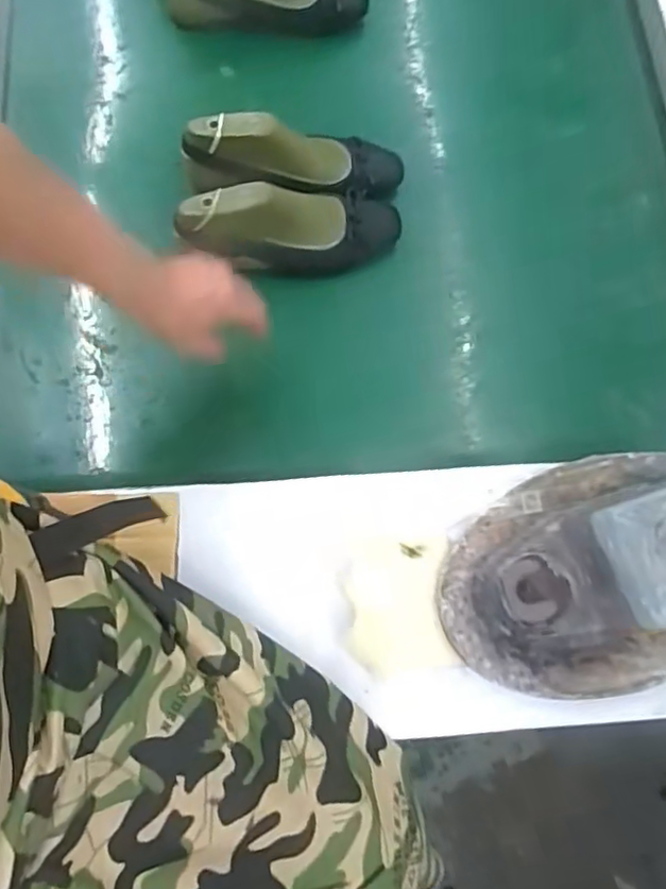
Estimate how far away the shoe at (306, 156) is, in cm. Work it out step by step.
Edge pixels: (180, 149), (402, 160)
Physical size across the line of sight ≈ 25.8 cm
Size in pixels = √((402 − 180)² + (160 − 149)²) = 222 px
Focal length ≈ 630 px
Depth = focal length × physical size / size in pixels = 630 × 25.8 / 222 = 73.2 cm
